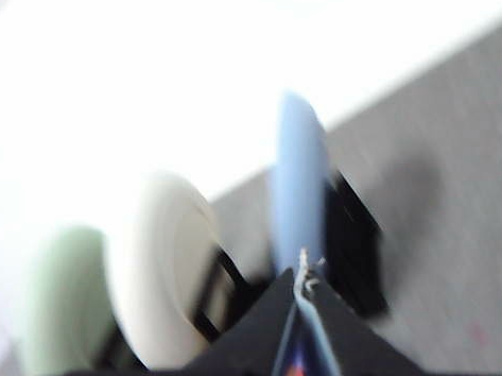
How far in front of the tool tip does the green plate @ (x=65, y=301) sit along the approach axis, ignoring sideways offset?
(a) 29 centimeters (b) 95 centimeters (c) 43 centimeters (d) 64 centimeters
a

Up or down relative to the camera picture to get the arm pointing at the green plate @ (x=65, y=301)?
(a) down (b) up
a

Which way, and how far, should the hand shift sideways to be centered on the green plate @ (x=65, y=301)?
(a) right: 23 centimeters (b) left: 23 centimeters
b

